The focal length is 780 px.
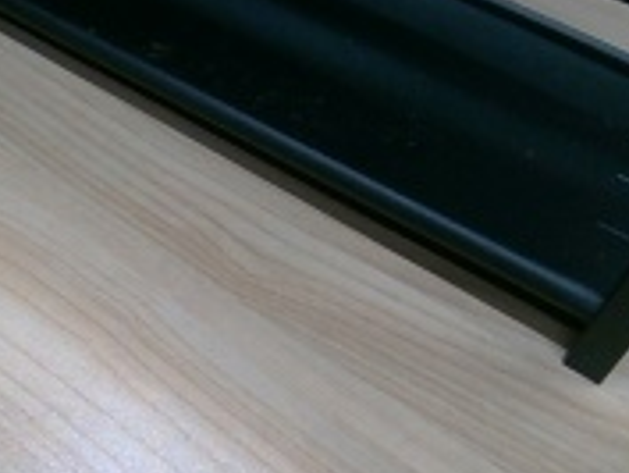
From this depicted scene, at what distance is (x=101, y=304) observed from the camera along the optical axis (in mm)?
236

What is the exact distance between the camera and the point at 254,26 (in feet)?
1.27

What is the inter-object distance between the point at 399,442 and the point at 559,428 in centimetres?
5.9

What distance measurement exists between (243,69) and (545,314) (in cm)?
16.4

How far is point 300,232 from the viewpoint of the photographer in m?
0.30

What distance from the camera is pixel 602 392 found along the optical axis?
10.80 inches

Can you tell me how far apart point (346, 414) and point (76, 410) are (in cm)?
8.0

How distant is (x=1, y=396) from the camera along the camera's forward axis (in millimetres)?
197

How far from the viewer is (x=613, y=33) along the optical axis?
539mm

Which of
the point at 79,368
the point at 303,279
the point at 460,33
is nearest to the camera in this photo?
the point at 79,368

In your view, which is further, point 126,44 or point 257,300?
point 126,44

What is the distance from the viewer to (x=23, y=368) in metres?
0.21

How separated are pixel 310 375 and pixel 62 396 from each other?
0.08 m

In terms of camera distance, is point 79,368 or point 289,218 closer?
point 79,368

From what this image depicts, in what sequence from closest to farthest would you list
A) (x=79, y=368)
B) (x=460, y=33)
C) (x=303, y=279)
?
(x=79, y=368), (x=303, y=279), (x=460, y=33)

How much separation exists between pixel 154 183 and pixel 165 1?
5.12 inches

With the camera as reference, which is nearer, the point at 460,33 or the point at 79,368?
the point at 79,368

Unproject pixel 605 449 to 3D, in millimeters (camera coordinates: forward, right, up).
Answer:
(254, 91, -68)

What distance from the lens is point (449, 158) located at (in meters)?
0.34

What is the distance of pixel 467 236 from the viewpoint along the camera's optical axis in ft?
0.98

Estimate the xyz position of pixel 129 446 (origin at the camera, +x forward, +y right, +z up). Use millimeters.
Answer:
(198, -49, -56)

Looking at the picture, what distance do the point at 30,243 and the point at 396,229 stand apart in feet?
0.47

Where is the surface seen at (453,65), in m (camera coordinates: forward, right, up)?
(0.418, 0.070, 0.088)
